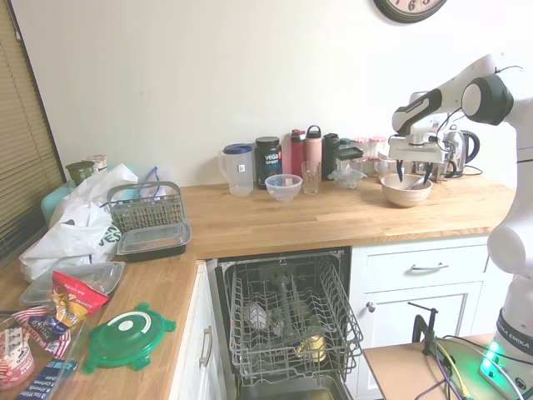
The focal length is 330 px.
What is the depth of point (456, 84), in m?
0.860
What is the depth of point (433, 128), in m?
1.081
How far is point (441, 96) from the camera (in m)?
0.902
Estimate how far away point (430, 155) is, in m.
1.211
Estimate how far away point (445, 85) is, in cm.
89.8
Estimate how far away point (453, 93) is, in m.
0.875
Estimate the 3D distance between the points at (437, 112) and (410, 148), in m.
0.313
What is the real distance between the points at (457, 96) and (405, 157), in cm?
40.9
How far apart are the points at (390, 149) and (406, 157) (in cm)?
6.9
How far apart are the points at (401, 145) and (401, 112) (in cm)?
20.9
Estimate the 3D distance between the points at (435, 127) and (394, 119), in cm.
13.1
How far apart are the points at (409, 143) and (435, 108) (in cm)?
31.4
